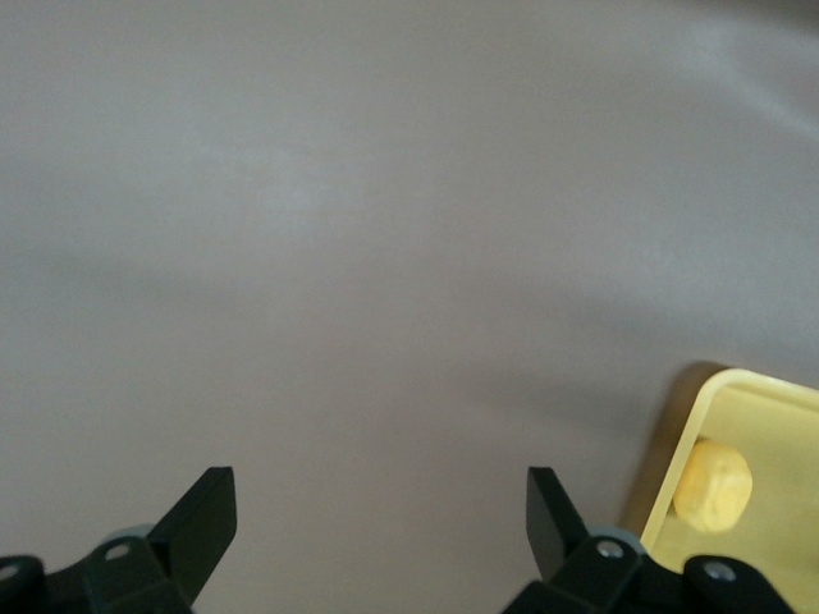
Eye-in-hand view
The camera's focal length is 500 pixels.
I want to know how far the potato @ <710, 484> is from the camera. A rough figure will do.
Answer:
About 48 centimetres from the camera.
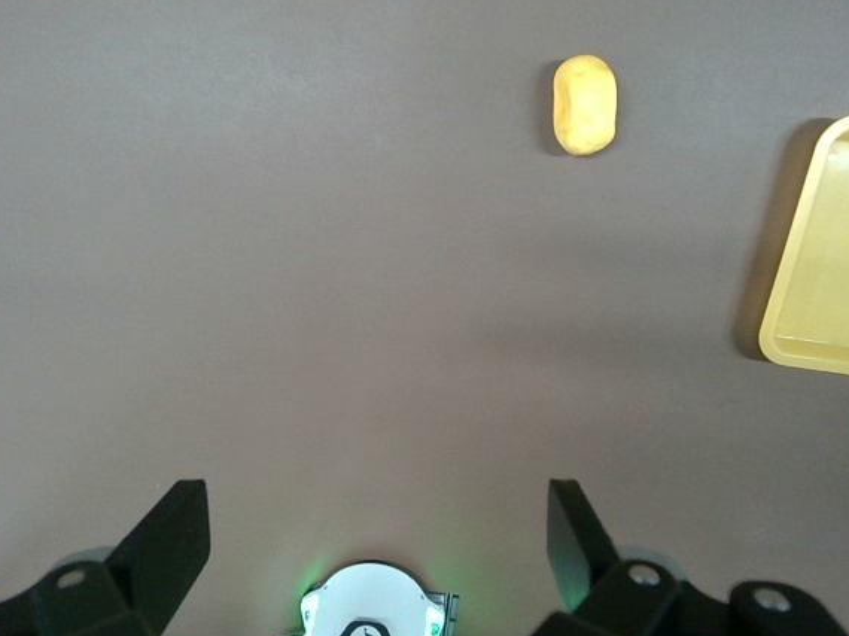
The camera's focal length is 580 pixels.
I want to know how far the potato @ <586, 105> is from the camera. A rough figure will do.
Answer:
About 54 centimetres from the camera.
